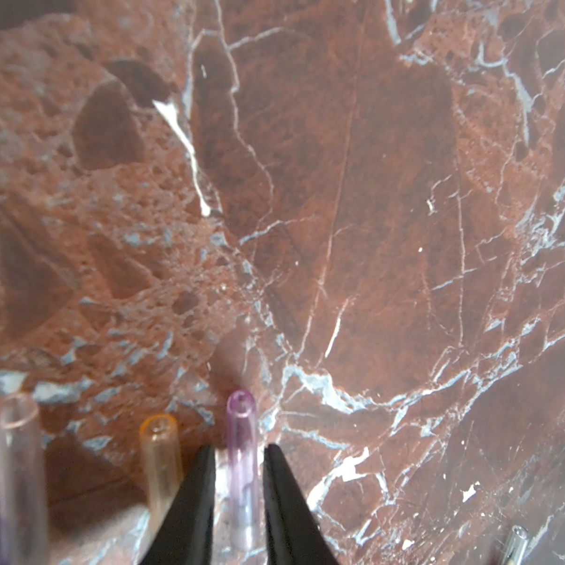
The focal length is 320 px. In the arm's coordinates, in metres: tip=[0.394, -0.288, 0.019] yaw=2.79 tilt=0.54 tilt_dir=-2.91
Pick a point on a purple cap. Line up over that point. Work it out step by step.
Purple cap: pixel (241, 431)
Spot straight below the gripper: (232, 453)
Gap right in the image ≈ 0.004 m
Gap up in the image ≈ 0.006 m
Image right, in the arm's axes = (cos(yaw), sin(yaw)) = (cos(2.79), sin(2.79)) = (-0.939, 0.344)
Image up, in the arm's axes = (-sin(yaw), cos(yaw)) = (-0.344, -0.939)
Move = gap right · image right + gap up · image up = 0.004 · (-0.939, 0.344) + 0.006 · (-0.344, -0.939) = (-0.006, -0.004) m
Goal = tip + move = (0.394, -0.288) + (-0.006, -0.004) = (0.388, -0.292) m
Length of the move = √((-0.006)² + (-0.004)²) = 0.007 m
Already lined up (within 0.02 m)? 0.007 < 0.02, so yes
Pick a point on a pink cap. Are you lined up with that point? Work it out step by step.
Pink cap: pixel (15, 450)
Spot straight below the gripper: (232, 453)
Gap right in the image ≈ -0.054 m
Gap up in the image ≈ 0.017 m
Image right, in the arm's axes = (cos(yaw), sin(yaw)) = (cos(2.79), sin(2.79)) = (-0.939, 0.344)
Image up, in the arm's axes = (-sin(yaw), cos(yaw)) = (-0.344, -0.939)
Move = gap right · image right + gap up · image up = -0.054 · (-0.939, 0.344) + 0.017 · (-0.344, -0.939) = (0.045, -0.035) m
Goal = tip + move = (0.394, -0.288) + (0.045, -0.035) = (0.439, -0.323) m
Length of the move = √(0.045² + (-0.035)²) = 0.057 m
Lined up (within 0.02 m)? 0.057 ≥ 0.02, so no
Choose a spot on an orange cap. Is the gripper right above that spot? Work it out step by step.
Orange cap: pixel (160, 450)
Spot straight below the gripper: (232, 453)
Gap right in the image ≈ -0.021 m
Gap up in the image ≈ 0.007 m
Image right, in the arm's axes = (cos(yaw), sin(yaw)) = (cos(2.79), sin(2.79)) = (-0.939, 0.344)
Image up, in the arm's axes = (-sin(yaw), cos(yaw)) = (-0.344, -0.939)
Move = gap right · image right + gap up · image up = -0.021 · (-0.939, 0.344) + 0.007 · (-0.344, -0.939) = (0.017, -0.014) m
Goal = tip + move = (0.394, -0.288) + (0.017, -0.014) = (0.411, -0.302) m
Length of the move = √(0.017² + (-0.014)²) = 0.022 m
Lined up (within 0.02 m)? 0.022 ≥ 0.02, so no
